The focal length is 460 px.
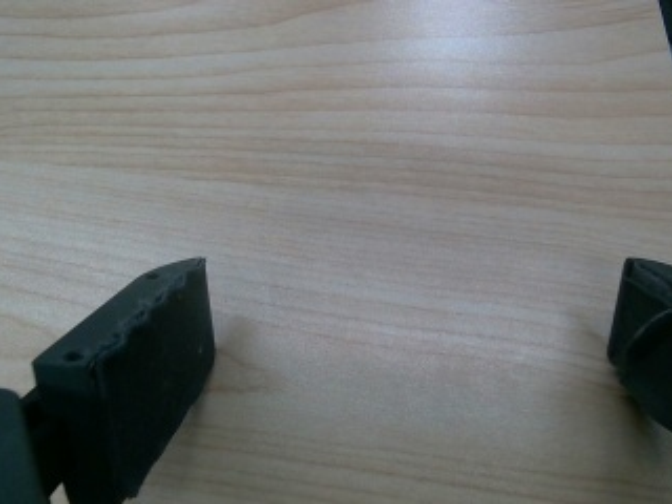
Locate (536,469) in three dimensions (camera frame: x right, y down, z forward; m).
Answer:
(0.039, 0.042, 0.084)

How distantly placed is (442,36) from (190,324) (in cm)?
11.9

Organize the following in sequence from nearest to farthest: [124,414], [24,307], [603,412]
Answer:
[124,414], [603,412], [24,307]

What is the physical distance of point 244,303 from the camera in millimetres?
106

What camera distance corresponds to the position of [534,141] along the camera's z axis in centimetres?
12.1

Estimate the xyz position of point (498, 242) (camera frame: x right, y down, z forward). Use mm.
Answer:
(39, -2, 108)

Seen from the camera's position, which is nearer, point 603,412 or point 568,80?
point 603,412

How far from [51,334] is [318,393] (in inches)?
2.42

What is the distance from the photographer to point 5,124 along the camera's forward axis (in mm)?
139

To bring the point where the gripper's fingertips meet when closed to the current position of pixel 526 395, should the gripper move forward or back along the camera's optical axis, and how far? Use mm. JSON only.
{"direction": "back", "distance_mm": 20}

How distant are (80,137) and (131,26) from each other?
1.92 inches

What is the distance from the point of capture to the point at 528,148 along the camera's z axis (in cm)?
12.0

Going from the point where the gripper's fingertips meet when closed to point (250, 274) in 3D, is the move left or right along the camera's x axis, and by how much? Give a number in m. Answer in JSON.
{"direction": "left", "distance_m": 0.038}

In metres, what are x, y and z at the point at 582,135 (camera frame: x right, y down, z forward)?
(0.068, -0.032, 0.121)

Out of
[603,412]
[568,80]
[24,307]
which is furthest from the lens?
[568,80]

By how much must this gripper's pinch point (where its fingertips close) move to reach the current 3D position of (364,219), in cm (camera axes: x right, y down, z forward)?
(-1.1, -1.5, 0.3)

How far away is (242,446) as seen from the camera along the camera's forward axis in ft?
0.301

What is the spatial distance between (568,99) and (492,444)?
9.9cm

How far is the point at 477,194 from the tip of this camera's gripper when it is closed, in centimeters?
2.8

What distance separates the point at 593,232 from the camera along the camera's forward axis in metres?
0.107

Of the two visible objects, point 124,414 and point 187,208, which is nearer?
point 124,414

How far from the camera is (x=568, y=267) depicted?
103 mm

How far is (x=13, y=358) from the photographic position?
10.4cm

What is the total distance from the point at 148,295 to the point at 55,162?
0.264 feet

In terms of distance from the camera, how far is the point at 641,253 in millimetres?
103

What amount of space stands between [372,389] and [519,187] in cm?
6.3
